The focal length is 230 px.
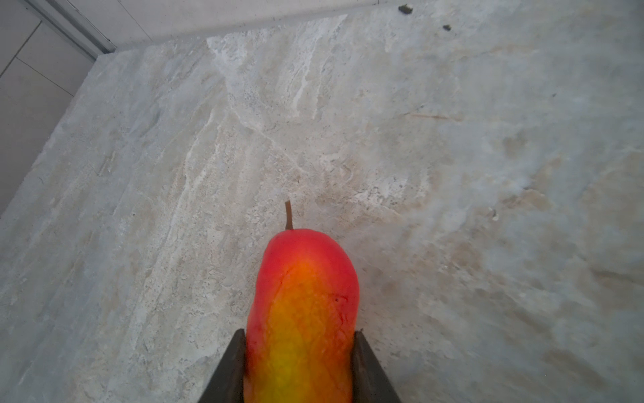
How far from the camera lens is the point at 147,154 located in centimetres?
21.2

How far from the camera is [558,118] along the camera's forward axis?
0.382 feet

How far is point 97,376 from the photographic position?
0.491 ft

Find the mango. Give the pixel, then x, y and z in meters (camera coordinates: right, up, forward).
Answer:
(302, 285), at (-0.004, -0.024, 0.079)

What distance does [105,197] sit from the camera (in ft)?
0.69

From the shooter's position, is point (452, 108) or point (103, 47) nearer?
point (452, 108)

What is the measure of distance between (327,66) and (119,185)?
0.692 ft

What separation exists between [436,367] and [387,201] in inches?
3.00

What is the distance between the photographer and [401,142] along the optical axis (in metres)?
0.14

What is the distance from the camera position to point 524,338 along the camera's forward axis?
0.306 ft

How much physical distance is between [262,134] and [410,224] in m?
0.12

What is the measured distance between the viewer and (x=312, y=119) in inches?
6.49

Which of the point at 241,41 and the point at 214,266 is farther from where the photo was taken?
the point at 241,41

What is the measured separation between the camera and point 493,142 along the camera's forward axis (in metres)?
0.12

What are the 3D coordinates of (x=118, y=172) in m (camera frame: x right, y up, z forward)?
(-0.187, 0.036, 0.217)

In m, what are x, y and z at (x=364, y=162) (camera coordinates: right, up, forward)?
(0.032, 0.029, 0.141)

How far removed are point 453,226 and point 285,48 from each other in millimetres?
192

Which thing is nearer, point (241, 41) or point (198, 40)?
point (241, 41)
